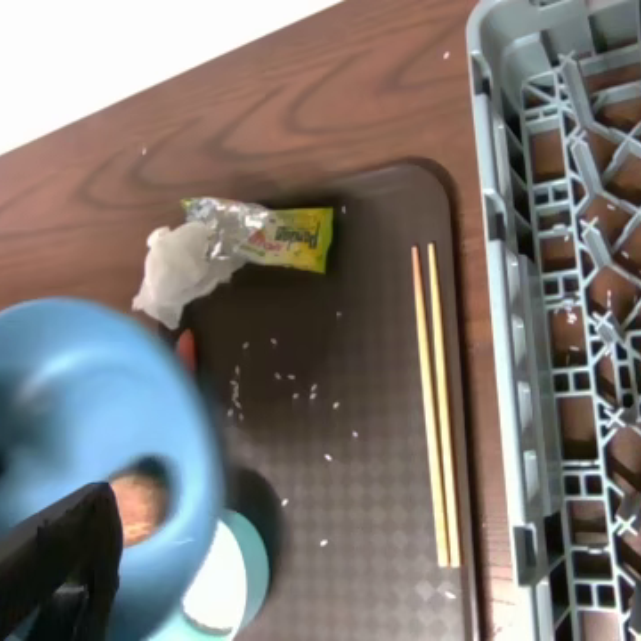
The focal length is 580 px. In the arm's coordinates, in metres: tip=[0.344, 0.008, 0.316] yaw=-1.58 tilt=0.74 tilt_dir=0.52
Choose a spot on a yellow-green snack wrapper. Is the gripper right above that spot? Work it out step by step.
Yellow-green snack wrapper: at (291, 241)
Going straight down, the gripper lands at: (607, 459)
Gap right in the picture ≈ -0.254 m
Gap up in the picture ≈ 0.182 m
Picture right, in the arm's axes = (cos(yaw), sin(yaw)) = (cos(-1.58), sin(-1.58)) = (-0.009, -1.000)
Picture up, in the arm's axes = (-sin(yaw), cos(yaw)) = (1.000, -0.009)
Move = gap right * picture right + gap up * picture up = -0.254 * (-0.009, -1.000) + 0.182 * (1.000, -0.009) = (0.184, 0.252) m
New position = tip + move = (0.344, 0.008) + (0.184, 0.252) = (0.528, 0.260) m
Length of the move = sqrt(0.184^2 + 0.252^2) = 0.312 m
Lined up (within 0.02 m)? 0.312 >= 0.02, so no
